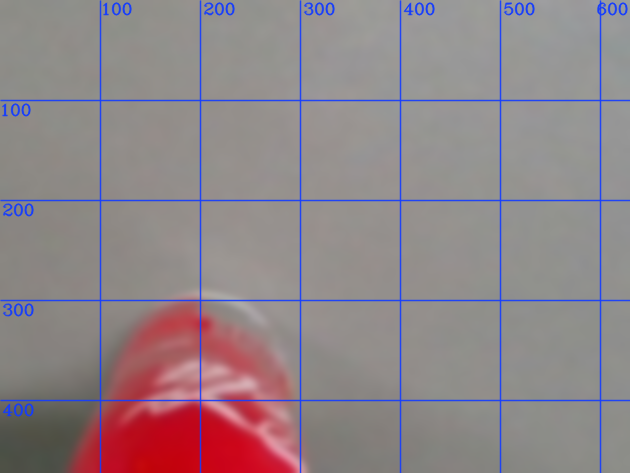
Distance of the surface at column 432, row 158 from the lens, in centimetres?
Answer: 28.9 cm from the camera.
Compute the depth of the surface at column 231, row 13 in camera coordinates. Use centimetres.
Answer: Approximately 27.8 cm.
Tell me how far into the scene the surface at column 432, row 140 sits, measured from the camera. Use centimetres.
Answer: The surface at column 432, row 140 sits about 28.9 cm away.
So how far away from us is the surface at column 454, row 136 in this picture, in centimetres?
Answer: Somewhere near 29.0 cm.
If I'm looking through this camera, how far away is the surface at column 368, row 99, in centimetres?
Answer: 28.5 cm, roughly.
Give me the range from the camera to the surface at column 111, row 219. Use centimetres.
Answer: Roughly 28.1 cm from the viewpoint.
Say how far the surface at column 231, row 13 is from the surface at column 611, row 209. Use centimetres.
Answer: Approximately 12.8 cm.
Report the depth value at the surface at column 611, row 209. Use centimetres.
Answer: Its depth is about 29.8 cm.
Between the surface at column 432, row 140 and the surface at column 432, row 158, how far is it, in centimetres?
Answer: approx 0.5 cm
